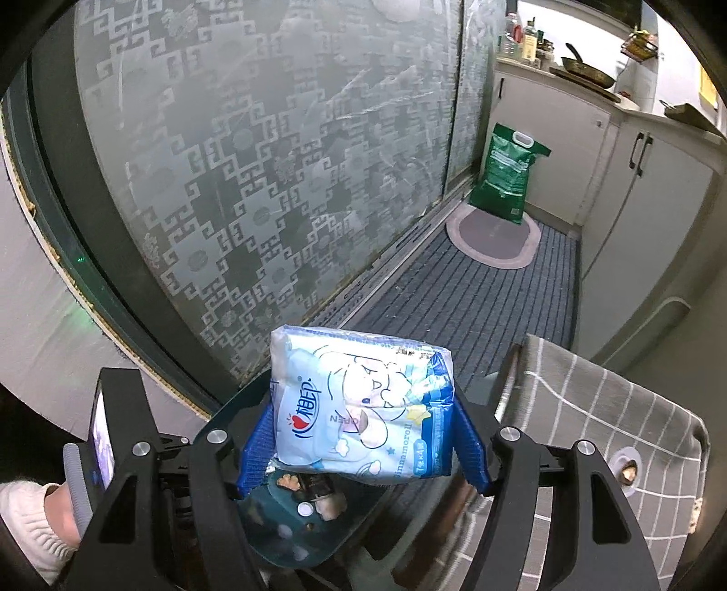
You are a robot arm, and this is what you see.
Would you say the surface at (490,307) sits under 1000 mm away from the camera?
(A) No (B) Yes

(B) Yes

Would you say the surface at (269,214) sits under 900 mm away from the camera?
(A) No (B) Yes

(B) Yes

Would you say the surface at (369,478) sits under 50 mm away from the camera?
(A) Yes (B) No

(B) No

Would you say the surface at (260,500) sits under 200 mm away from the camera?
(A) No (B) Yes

(A) No

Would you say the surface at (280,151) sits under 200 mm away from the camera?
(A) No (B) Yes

(A) No

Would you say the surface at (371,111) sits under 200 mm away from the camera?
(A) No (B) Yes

(A) No

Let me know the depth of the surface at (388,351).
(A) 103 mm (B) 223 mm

(A) 103 mm

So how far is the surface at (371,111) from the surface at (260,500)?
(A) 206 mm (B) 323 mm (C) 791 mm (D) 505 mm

(C) 791 mm

